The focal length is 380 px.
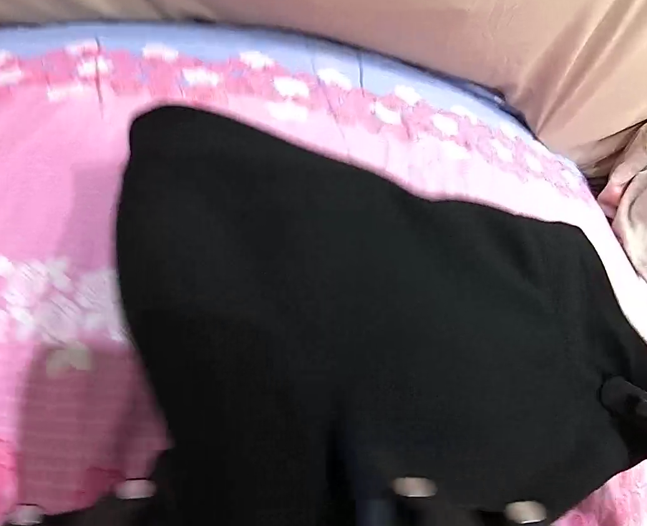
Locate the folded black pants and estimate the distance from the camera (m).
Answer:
(338, 310), 0.161 m

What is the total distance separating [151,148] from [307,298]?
116 millimetres

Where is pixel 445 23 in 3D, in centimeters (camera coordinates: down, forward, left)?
(-31.1, 40.7, -16.4)

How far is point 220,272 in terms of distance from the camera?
0.15 m

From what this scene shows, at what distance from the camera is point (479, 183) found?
38.8 cm

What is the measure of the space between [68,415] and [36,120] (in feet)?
0.76

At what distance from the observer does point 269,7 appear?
0.38 metres

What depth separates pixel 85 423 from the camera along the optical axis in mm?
118

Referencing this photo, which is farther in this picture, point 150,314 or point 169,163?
point 169,163

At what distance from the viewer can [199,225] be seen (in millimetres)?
157

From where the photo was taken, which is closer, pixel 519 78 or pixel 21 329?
pixel 21 329

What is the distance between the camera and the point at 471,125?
1.587ft

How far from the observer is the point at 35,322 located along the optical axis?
134 millimetres

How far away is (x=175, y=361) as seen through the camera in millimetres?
118

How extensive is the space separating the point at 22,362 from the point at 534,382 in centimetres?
25.5

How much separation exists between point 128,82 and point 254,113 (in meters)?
0.12

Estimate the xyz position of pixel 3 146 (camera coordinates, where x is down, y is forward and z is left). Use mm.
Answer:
(-94, 192, 217)

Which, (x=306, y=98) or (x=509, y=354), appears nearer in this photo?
(x=509, y=354)
